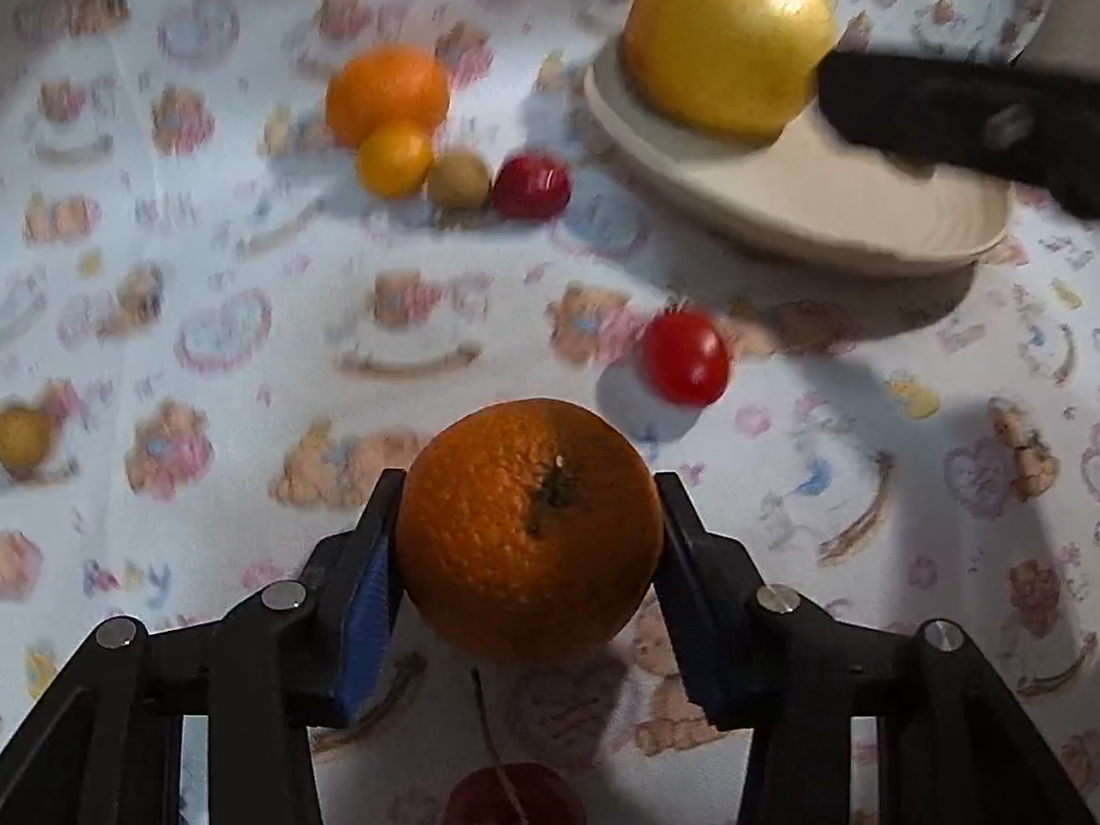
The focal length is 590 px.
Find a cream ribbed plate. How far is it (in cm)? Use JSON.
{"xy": [810, 197], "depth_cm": 20.6}
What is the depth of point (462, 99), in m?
0.258
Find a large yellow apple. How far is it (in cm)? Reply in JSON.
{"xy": [725, 37], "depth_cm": 18.8}
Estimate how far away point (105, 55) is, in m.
0.178
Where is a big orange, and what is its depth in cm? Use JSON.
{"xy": [528, 533], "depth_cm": 8.6}
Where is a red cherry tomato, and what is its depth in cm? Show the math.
Pixel: (682, 353)
Opposite edges: (639, 357), (729, 357)
Size in pixels = 729 - 639 = 90 px
Real size: about 2.3 cm
Depth = focal length * real size / size in pixels = 590 * 2.3 / 90 = 15.1 cm
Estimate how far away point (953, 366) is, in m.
0.158
